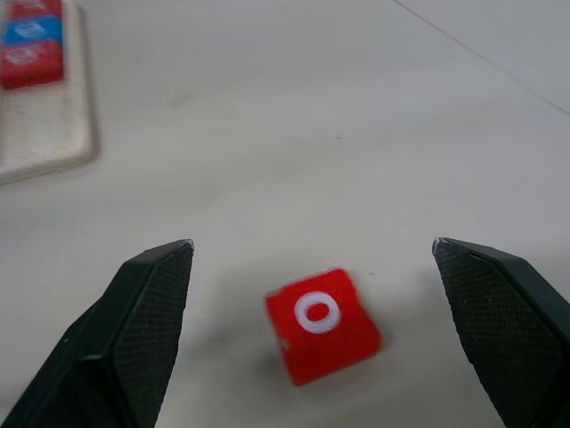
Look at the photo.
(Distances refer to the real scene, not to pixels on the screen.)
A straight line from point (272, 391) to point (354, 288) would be 4 cm long.
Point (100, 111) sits 18 cm from the camera.
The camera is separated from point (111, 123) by 17 cm.
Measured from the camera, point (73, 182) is 15 cm away.
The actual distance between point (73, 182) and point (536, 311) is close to 17 cm.
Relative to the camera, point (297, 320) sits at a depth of 11 cm.
